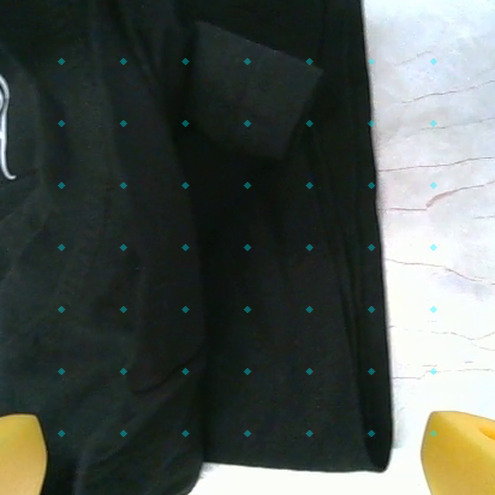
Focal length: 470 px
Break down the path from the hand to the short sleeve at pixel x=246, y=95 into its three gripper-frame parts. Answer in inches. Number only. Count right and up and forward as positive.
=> (0.2, 2.0, 3.9)
